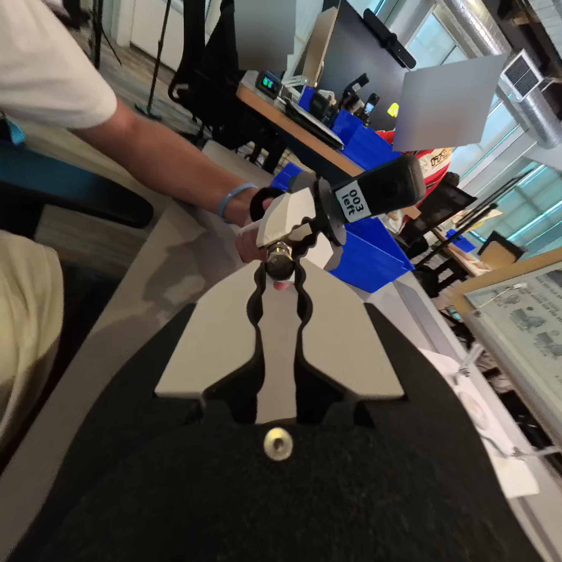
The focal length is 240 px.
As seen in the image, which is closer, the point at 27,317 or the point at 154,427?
the point at 154,427

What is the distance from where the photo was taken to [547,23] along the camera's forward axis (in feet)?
7.959

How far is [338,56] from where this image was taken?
293.8cm

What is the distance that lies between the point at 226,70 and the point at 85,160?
1.083 meters

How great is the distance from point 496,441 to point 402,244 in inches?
45.98

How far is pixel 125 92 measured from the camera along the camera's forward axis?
2.390 m

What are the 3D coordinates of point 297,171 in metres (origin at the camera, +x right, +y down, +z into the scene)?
(0.037, -0.252, 0.543)

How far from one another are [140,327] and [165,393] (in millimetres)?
186

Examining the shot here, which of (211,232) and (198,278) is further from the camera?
(211,232)

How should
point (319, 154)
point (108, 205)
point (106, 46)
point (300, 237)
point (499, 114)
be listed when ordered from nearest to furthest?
point (300, 237) → point (108, 205) → point (319, 154) → point (106, 46) → point (499, 114)

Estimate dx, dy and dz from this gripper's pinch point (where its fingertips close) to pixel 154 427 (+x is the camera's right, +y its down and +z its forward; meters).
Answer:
(-0.029, 0.044, -0.088)

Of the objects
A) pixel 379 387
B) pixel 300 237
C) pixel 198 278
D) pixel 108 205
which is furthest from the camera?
pixel 108 205

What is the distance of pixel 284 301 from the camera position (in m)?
0.356

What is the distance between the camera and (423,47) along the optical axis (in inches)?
150.30

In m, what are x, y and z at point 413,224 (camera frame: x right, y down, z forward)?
(0.868, -0.372, 1.541)

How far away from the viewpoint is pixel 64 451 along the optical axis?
0.145 m

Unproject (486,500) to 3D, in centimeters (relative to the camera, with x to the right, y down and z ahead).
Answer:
(3.9, 4.2, 4.5)

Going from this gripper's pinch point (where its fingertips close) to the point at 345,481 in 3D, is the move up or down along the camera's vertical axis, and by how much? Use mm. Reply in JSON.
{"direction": "down", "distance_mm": 47}

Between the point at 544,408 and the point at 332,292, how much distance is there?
0.374 m

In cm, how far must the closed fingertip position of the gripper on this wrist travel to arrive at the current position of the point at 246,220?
19.4

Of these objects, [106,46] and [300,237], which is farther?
[106,46]

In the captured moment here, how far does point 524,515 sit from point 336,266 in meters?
0.455

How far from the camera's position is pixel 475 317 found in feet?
1.202

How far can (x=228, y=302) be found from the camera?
0.094 meters

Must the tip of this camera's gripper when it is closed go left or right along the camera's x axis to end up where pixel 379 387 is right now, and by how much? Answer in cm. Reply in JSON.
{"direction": "right", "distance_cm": 2.7}

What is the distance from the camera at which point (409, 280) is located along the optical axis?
0.766 m

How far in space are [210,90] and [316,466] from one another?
7.262 feet
